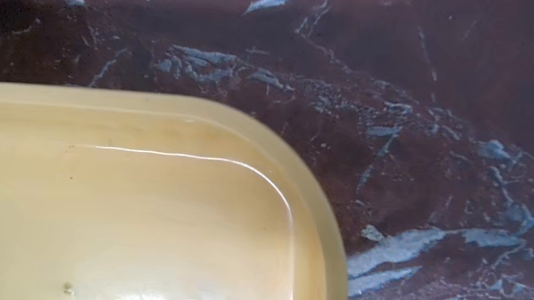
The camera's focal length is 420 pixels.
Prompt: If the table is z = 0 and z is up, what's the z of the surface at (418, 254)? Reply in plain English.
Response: It's 0.0 centimetres up.

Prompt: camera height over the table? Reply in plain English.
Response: The camera is at 17.9 centimetres.

